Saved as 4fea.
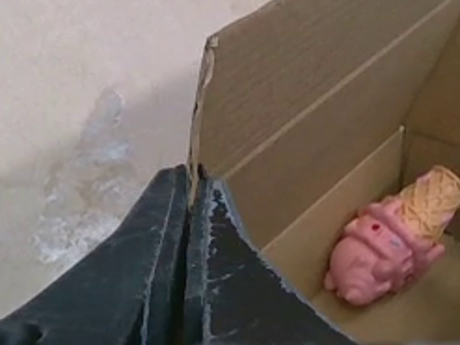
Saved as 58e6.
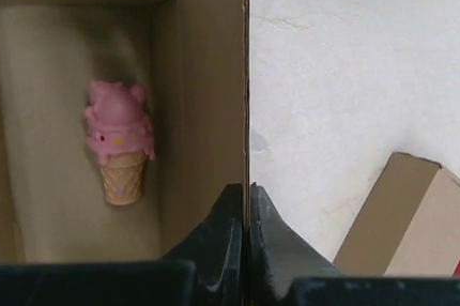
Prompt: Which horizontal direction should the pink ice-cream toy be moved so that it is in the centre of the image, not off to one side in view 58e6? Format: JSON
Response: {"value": "right"}

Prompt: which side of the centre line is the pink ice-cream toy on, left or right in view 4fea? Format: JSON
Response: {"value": "right"}

